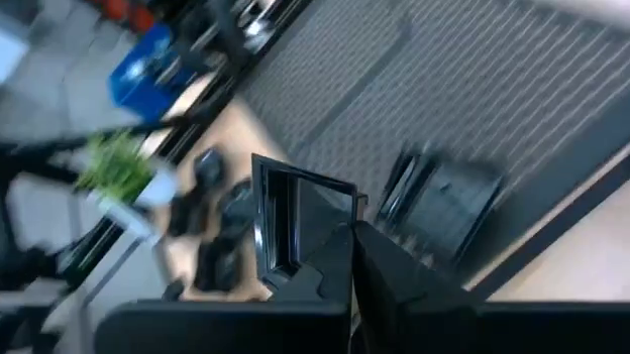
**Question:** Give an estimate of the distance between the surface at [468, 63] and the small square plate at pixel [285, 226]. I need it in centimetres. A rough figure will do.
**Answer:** Roughly 37 cm.

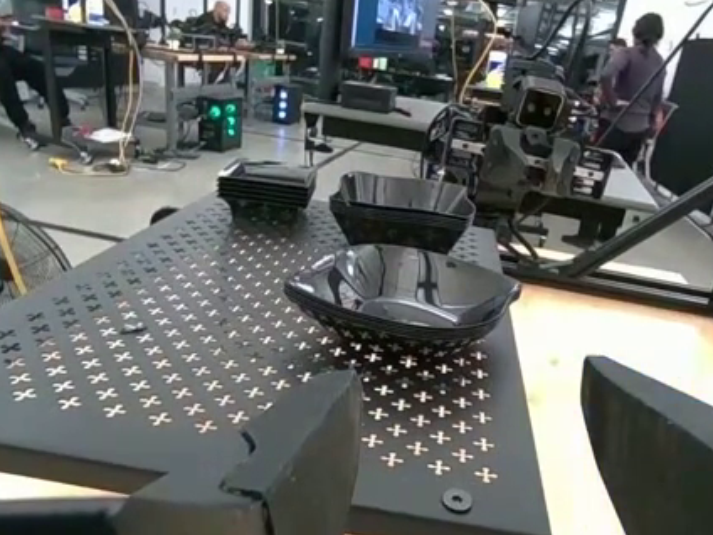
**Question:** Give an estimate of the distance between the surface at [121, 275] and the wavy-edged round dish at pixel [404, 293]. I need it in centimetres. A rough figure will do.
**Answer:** Roughly 15 cm.

